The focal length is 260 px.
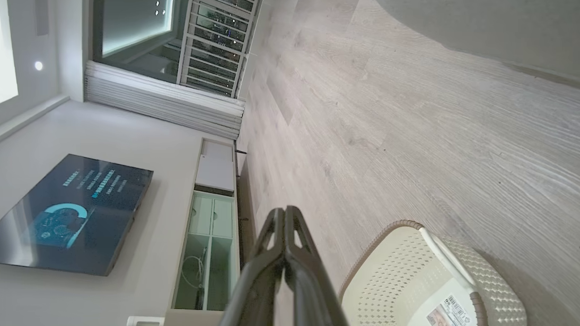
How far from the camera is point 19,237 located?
1.47 m

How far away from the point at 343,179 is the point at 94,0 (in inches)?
172.74

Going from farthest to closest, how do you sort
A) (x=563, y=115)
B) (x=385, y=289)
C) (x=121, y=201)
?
1. (x=121, y=201)
2. (x=385, y=289)
3. (x=563, y=115)

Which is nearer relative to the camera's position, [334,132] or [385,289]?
[385,289]

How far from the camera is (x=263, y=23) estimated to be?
3.77 m

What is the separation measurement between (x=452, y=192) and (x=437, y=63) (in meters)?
0.33

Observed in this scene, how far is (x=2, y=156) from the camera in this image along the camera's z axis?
2099mm

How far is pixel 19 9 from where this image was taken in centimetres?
253.1

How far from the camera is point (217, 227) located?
1.82 m

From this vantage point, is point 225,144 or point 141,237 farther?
point 225,144

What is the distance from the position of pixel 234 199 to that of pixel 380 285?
5.615ft

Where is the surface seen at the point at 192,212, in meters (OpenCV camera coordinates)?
(-0.693, 0.353, 1.847)

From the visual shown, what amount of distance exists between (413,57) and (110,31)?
4.48 meters

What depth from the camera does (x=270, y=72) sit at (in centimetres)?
274.0

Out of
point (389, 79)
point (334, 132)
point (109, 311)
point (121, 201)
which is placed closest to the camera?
point (389, 79)

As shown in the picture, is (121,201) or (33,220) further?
(121,201)

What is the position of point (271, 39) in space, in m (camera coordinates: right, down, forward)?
(-0.216, -1.413, 3.074)

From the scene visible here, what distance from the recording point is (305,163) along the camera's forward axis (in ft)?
4.39

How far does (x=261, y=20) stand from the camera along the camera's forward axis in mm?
3751

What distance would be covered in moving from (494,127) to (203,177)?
207.5 cm

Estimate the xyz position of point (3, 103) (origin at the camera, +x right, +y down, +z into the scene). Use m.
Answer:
(-2.832, -0.599, 2.457)

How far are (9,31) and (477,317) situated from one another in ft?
12.74

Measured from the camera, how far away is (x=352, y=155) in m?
0.95
